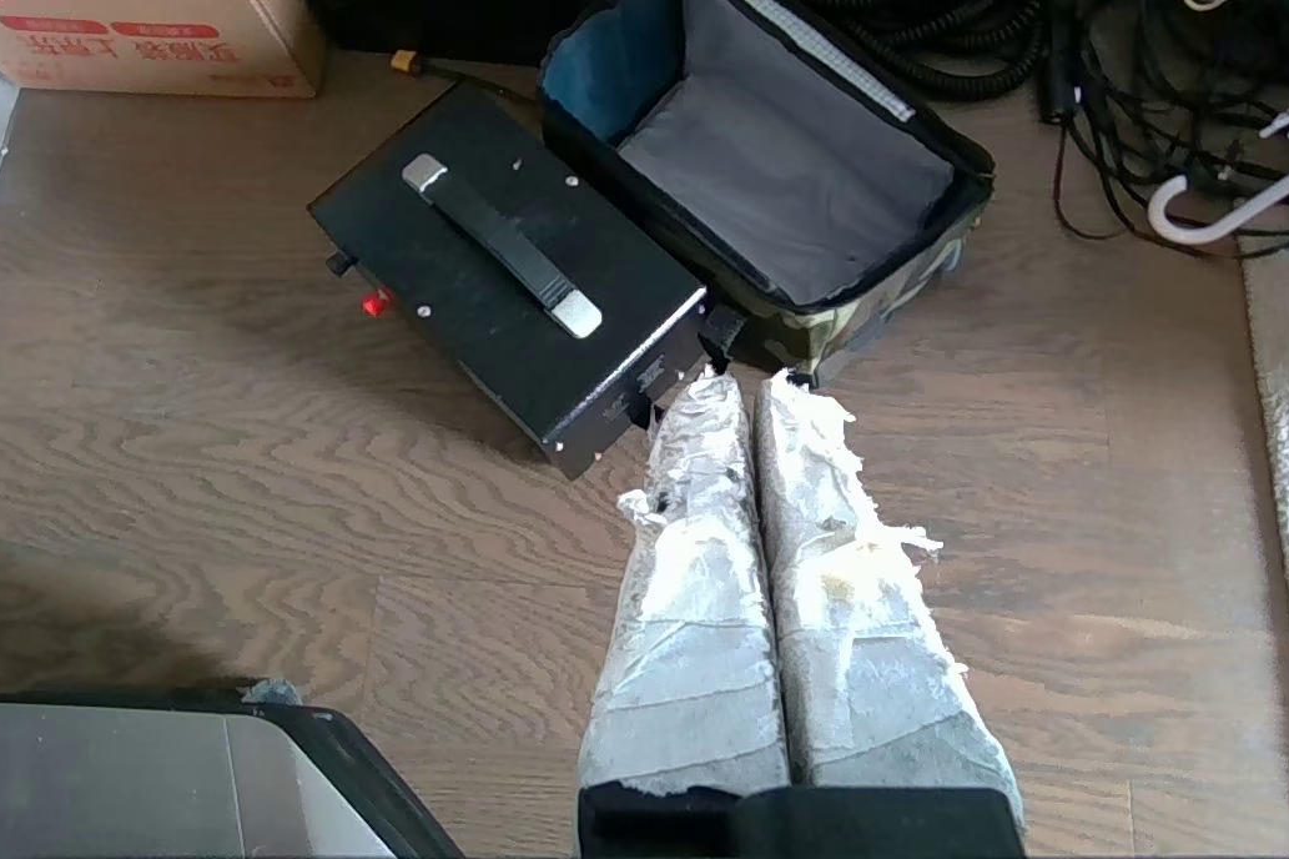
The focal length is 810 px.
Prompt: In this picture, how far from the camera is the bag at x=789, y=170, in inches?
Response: Around 30.3 in.

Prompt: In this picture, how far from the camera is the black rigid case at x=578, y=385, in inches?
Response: Around 22.7 in.

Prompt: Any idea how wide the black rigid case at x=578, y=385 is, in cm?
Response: Around 16.4 cm.

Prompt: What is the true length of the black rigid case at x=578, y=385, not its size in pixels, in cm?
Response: Around 28.6 cm.

